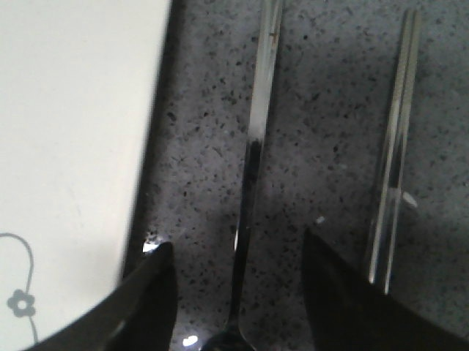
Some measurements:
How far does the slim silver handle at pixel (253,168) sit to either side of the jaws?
My estimate is 0.006 m right.

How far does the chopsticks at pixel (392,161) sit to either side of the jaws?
My estimate is 0.063 m right.

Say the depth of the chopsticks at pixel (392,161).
Looks like 0.151 m.

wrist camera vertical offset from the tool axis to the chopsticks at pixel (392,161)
Estimate: 0.020 m up.

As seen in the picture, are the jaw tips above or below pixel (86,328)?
In the picture, the jaw tips are above pixel (86,328).

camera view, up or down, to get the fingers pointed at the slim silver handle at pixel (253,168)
Go up.

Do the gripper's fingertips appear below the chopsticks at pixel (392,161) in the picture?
Yes.

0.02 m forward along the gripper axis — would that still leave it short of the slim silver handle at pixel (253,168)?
Yes

